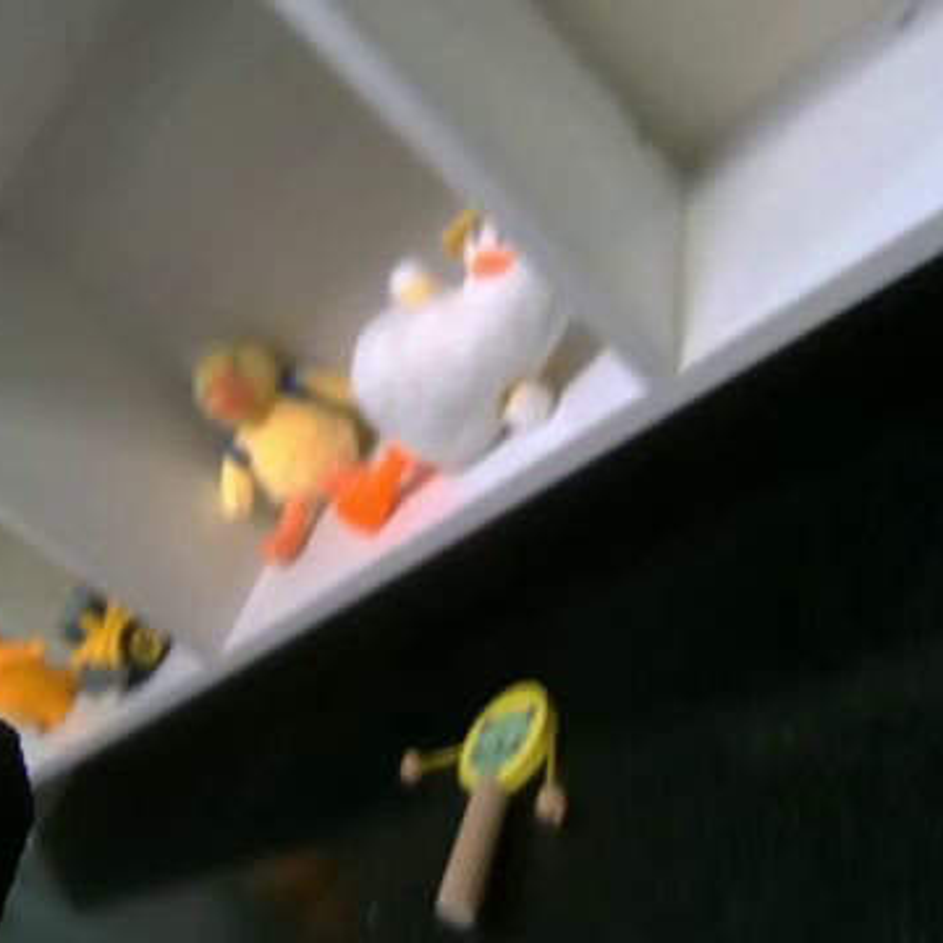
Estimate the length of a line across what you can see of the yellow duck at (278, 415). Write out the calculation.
True size ≈ 11.5 cm
Opposite edges: (262, 349), (308, 534)
Size in the image = √((308 − 262)² + (534 − 349)²) = 191 px
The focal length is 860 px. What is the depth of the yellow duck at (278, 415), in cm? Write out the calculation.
Distance from the camera = focal length × true size / size in the image = 860 × 11.5 / 191 = 51.8 cm
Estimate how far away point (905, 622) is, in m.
0.272
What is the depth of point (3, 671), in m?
0.674
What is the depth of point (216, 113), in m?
0.455
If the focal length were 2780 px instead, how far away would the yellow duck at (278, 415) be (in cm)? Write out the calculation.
Distance from the camera = focal length × true size / size in the image = 2780 × 11.5 / 191 = 167.4 cm
